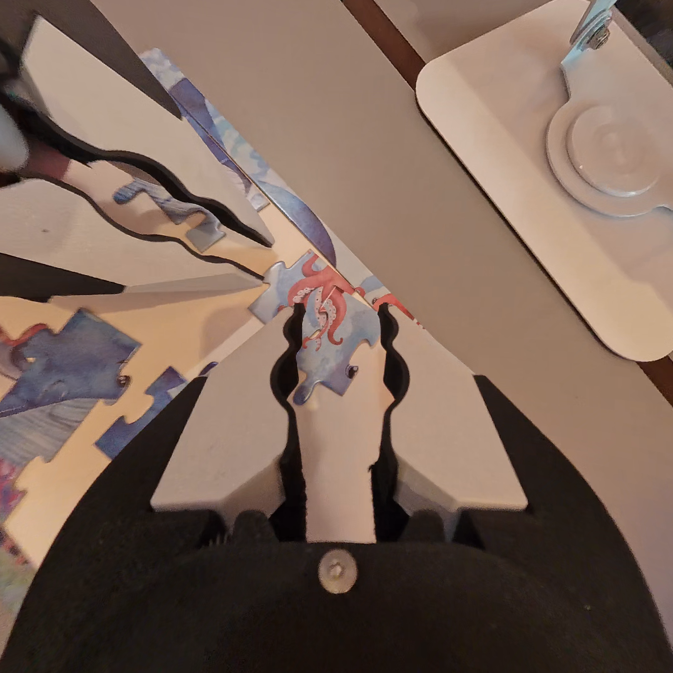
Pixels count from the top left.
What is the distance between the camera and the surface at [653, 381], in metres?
Looks like 0.187 metres.
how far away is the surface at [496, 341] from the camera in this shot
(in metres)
It's about 0.184 metres away.
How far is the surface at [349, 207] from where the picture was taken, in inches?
7.6 inches, roughly.
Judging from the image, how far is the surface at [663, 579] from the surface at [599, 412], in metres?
approx 0.086 metres
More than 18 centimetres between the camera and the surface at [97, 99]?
no
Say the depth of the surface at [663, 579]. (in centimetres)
Looks like 16.6 centimetres.
